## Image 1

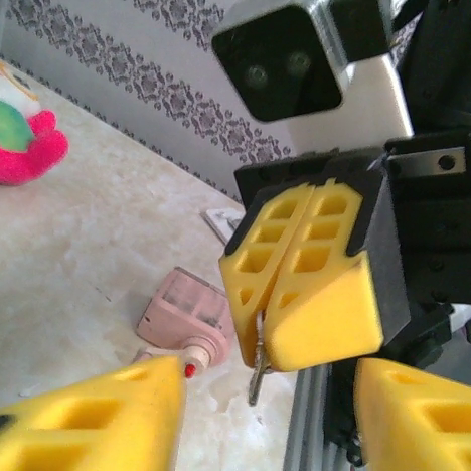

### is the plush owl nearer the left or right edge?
Left

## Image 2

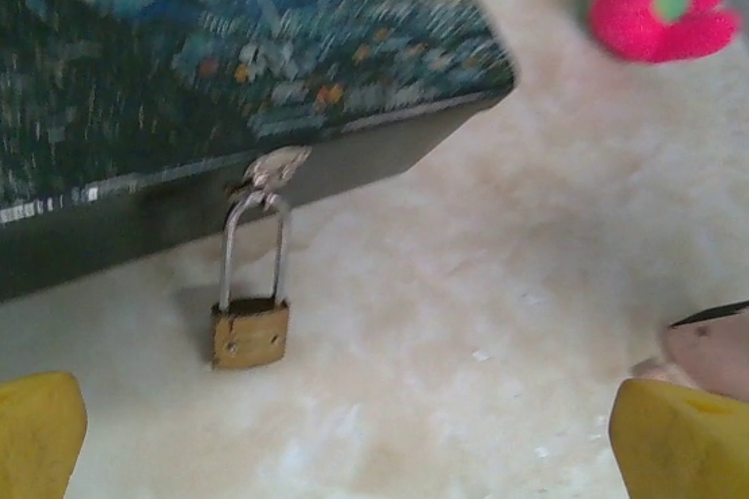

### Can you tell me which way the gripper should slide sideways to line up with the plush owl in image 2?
Right

